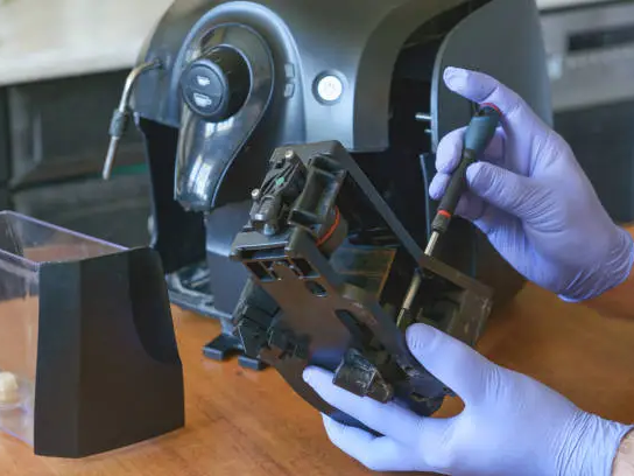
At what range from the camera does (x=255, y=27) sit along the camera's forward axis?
0.99 meters

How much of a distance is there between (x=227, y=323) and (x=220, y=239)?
0.09 metres

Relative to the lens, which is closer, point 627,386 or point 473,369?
point 473,369

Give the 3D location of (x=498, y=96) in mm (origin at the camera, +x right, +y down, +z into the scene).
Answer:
(184, -144, 982)

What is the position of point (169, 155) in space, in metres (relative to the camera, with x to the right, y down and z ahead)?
(-0.18, -0.10, 1.17)

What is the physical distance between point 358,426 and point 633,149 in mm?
1644

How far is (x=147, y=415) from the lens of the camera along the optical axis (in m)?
0.89

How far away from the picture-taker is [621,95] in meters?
2.26

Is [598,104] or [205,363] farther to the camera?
[598,104]

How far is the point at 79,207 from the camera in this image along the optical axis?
5.71 ft

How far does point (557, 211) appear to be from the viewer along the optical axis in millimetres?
1005

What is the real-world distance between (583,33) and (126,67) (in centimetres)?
105

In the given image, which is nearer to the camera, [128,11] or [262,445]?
[262,445]

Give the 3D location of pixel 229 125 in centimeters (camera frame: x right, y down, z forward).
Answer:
(-9, -11, 98)

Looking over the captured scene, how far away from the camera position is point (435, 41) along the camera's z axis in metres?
1.05

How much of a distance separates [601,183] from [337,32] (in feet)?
4.98

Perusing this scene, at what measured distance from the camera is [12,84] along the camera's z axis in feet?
5.21

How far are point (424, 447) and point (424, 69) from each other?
1.36ft

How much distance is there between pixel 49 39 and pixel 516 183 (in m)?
1.07

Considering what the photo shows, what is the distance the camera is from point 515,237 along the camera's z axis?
3.54 feet

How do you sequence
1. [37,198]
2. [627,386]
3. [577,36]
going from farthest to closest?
1. [577,36]
2. [37,198]
3. [627,386]

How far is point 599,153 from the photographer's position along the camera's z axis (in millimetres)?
2283

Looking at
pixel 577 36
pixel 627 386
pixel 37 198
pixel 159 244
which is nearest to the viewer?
pixel 627 386
